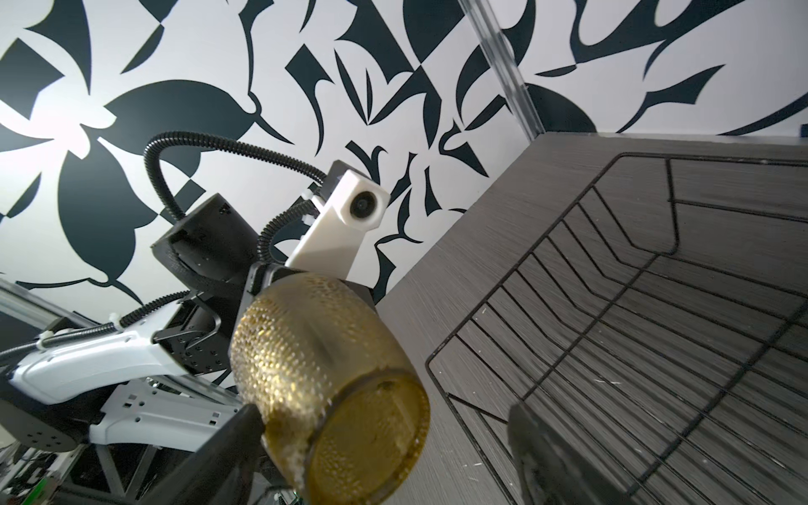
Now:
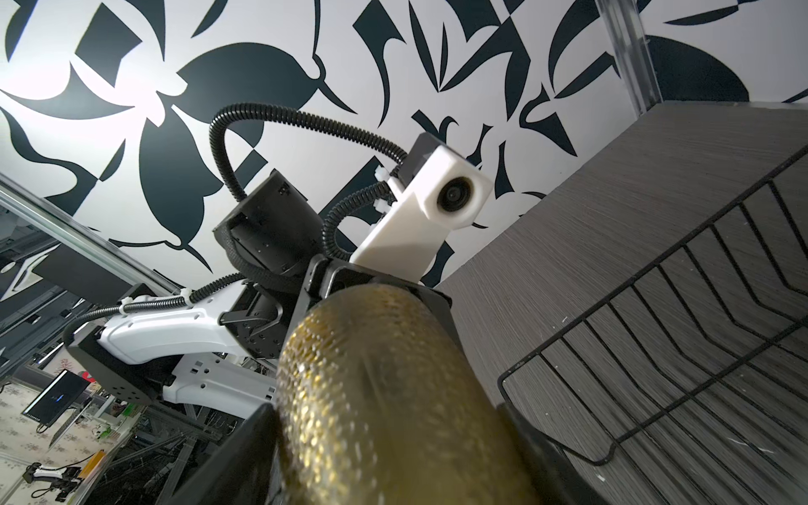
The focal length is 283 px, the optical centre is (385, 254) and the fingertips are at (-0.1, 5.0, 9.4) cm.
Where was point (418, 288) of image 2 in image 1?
[344, 280]
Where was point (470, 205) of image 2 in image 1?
[375, 212]
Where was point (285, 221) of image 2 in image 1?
[224, 237]
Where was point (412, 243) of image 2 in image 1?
[336, 246]
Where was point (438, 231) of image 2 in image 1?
[356, 234]
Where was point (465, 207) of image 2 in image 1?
[372, 213]
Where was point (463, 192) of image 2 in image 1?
[369, 203]
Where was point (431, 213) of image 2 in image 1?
[347, 220]
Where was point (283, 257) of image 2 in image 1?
[222, 270]
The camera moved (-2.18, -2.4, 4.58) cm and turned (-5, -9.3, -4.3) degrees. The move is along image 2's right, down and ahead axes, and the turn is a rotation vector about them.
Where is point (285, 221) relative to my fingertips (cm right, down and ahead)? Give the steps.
In image 1: (224, 237)
Lens distortion: small, but non-square pixels can throw off triangulation
Depth by eye: about 19.3 cm
Right of the camera: about -6.9 cm
Down from the camera: about -2.1 cm
From the fingertips = (right, down, depth) - fingertips = (-6.9, -2.1, 19.3) - (-0.1, 5.0, 9.4) = (-6.8, -7.1, 9.9) cm
Would closing now pinch that exact spot? no
